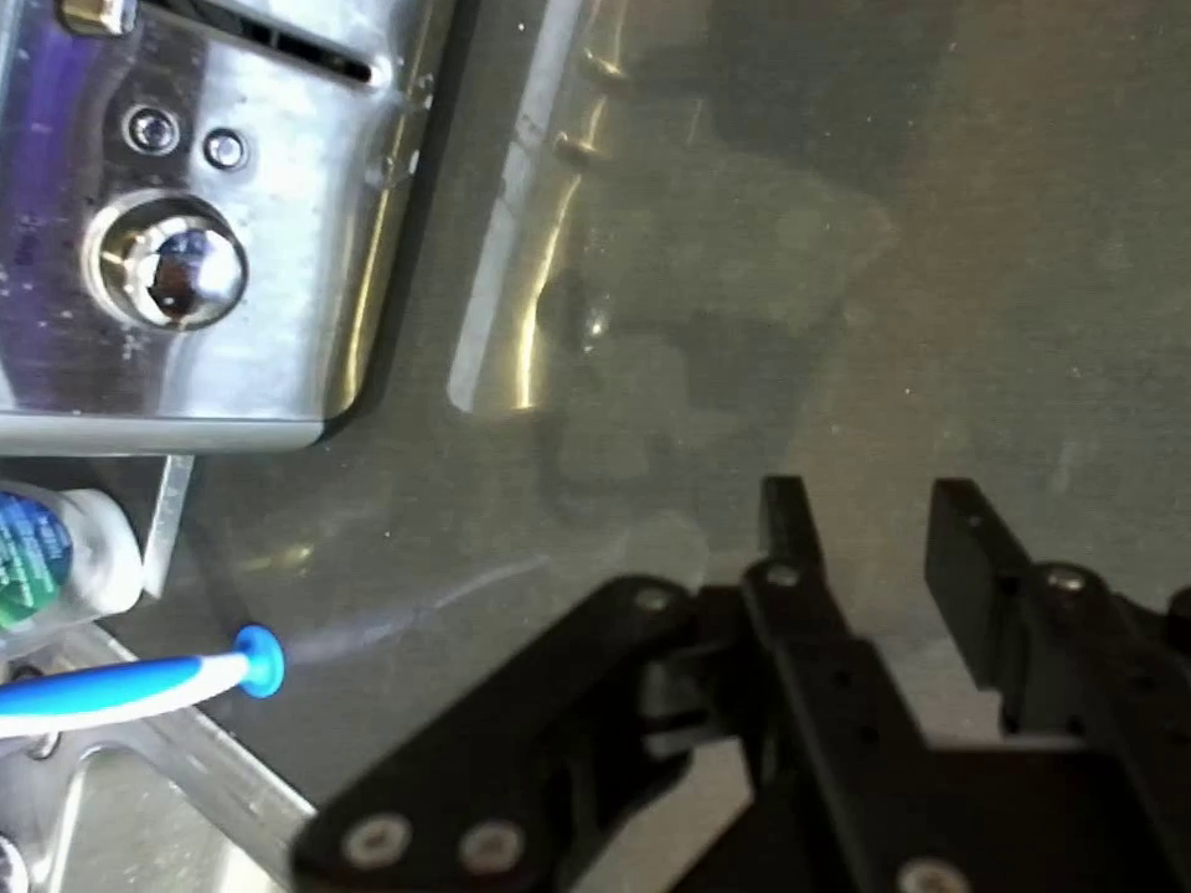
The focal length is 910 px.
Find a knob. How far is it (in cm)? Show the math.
Pixel: (170, 252)
Edge pixels: (172, 197), (172, 329)
Size in the image = 329 - 197 = 132 px
Real size: about 3.5 cm
Distance from the camera = focal length * real size / size in the image = 910 * 3.5 / 132 = 24.1 cm
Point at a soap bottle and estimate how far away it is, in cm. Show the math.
Pixel: (27, 550)
Edge pixels: (28, 486), (28, 650)
Size in the image = 650 - 486 = 164 px
Real size: about 7.4 cm
Distance from the camera = focal length * real size / size in the image = 910 * 7.4 / 164 = 41.1 cm
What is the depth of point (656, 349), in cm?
29.6
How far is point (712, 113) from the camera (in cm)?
28.2
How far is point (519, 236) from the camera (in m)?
0.318
